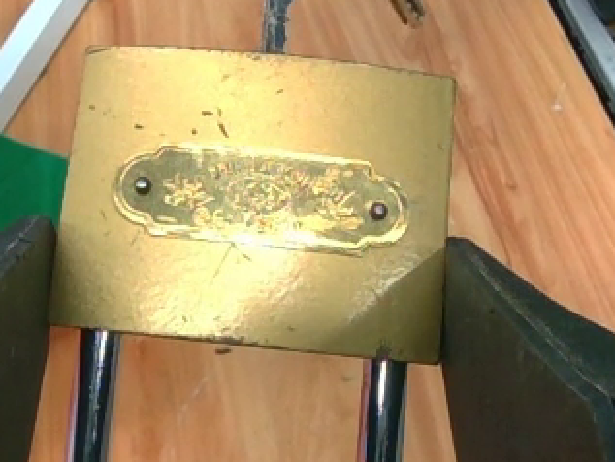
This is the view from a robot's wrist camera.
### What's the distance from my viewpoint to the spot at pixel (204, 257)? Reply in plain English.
Measured from the camera, the spot at pixel (204, 257) is 138 millimetres away.

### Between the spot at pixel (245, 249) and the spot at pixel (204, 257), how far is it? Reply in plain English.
As the crow flies, the spot at pixel (204, 257) to the spot at pixel (245, 249) is 7 millimetres.

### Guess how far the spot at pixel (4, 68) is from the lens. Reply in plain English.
In camera coordinates, the spot at pixel (4, 68) has a depth of 550 millimetres.

